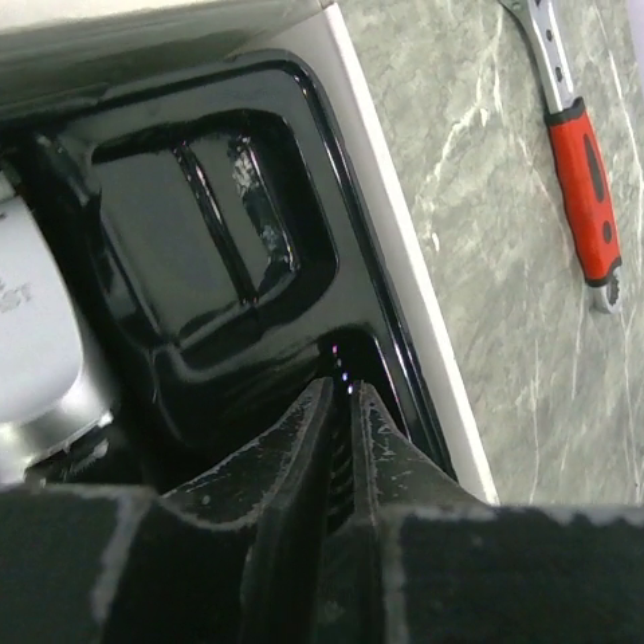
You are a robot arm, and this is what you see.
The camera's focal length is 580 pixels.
From the end effector fingertips to the red-handled adjustable wrench it is 24.4cm.
